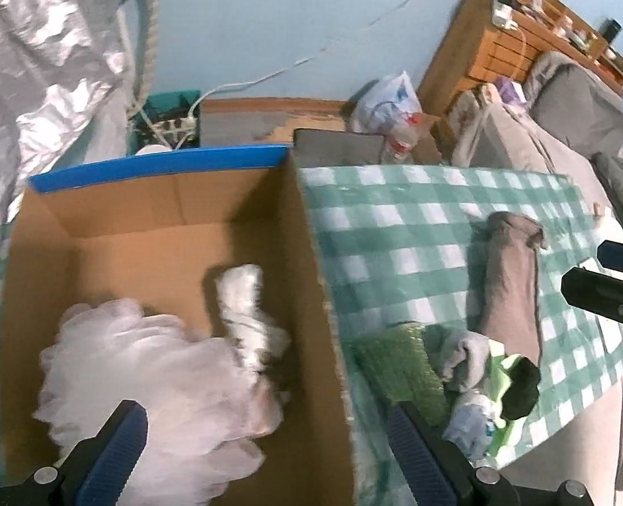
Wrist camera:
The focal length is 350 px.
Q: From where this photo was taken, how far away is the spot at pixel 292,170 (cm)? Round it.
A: ~26 centimetres.
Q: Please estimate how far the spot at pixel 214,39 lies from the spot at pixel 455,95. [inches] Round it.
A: ~37 inches.
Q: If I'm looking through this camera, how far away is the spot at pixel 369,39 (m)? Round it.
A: ~1.17 metres.
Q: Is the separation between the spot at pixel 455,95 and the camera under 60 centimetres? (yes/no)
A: No.
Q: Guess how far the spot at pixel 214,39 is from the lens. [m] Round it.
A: ~1.04 metres.
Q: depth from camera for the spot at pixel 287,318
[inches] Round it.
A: ~12 inches.
